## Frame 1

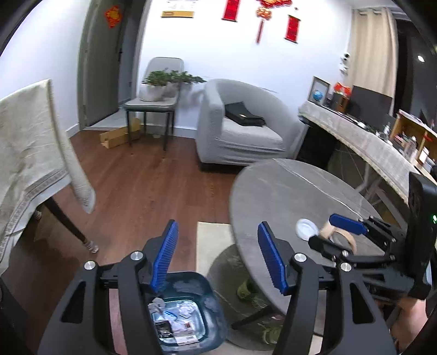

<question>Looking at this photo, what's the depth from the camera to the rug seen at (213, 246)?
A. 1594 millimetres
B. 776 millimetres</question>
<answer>B</answer>
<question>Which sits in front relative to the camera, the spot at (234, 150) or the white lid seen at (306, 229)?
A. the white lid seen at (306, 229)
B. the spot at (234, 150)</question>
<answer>A</answer>
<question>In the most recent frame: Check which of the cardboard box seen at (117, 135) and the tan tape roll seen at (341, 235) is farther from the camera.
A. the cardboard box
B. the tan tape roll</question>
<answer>A</answer>
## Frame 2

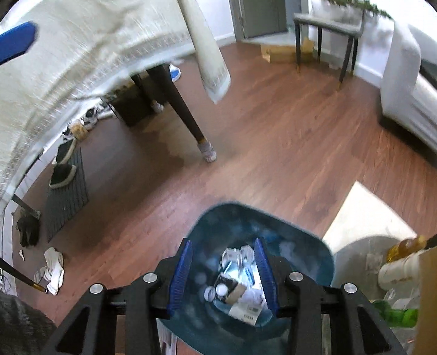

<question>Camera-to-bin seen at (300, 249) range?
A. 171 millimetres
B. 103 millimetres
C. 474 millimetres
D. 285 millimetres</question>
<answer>D</answer>
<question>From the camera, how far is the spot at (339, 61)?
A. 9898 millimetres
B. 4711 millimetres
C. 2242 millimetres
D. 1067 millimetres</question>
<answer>D</answer>
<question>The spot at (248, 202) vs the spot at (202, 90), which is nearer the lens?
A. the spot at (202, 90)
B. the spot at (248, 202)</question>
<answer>B</answer>
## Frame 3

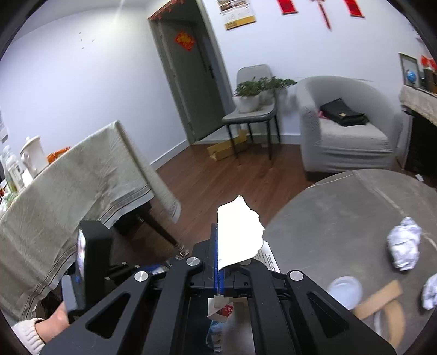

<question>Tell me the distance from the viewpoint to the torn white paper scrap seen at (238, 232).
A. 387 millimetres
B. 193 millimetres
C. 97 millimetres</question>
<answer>C</answer>
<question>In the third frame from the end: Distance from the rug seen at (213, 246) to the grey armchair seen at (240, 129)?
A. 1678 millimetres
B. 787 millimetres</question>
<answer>B</answer>
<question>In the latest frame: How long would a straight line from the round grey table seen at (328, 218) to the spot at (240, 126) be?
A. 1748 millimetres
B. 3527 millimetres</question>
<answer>A</answer>
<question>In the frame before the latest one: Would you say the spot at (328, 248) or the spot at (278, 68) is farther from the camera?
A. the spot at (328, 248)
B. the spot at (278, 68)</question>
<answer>B</answer>
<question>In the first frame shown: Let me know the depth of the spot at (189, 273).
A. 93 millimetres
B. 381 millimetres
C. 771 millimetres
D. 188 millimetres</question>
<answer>B</answer>
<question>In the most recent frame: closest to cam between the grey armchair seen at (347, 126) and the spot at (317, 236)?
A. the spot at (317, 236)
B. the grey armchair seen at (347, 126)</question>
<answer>A</answer>
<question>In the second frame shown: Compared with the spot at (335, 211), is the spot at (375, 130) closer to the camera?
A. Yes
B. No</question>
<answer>B</answer>
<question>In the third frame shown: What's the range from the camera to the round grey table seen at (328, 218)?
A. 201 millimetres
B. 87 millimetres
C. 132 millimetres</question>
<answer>A</answer>
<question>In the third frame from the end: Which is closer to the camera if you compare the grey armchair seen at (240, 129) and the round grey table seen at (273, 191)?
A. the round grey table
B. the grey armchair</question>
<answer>A</answer>
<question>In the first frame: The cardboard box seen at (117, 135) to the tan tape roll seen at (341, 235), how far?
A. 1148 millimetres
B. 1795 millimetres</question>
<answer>B</answer>
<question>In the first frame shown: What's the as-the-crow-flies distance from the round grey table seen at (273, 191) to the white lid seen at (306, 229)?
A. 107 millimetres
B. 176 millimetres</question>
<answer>A</answer>
